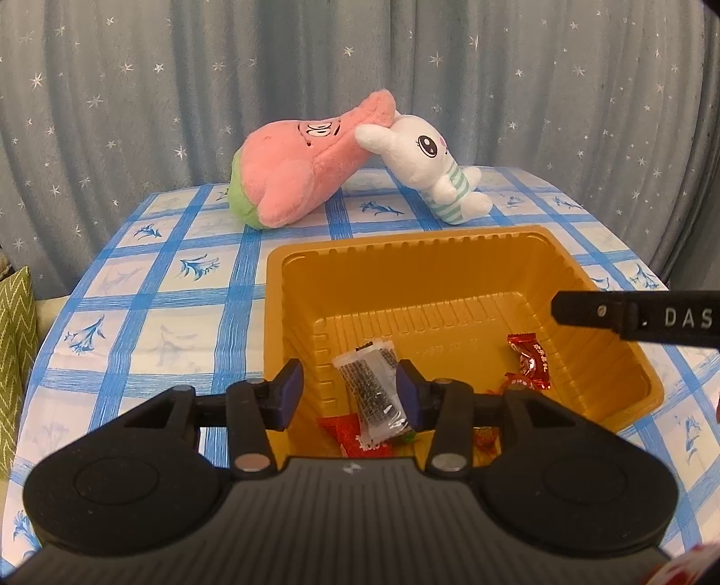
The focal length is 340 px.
Estimate how far from the lens the spot at pixel x=517, y=283 is. Tell me briefly. Maybe 31 cm.
How far is the spot at pixel x=564, y=314 away from the spot at pixel x=517, y=283? Tell me briefly. Estimated: 17 cm.
Tell me the distance from the viewpoint to the spot at pixel x=439, y=88. Tell me briefly. Estimated at 54 cm.
How far does the spot at pixel x=243, y=34 sit from the spot at pixel x=626, y=277? Tell me briefly. Roughly 71 cm.
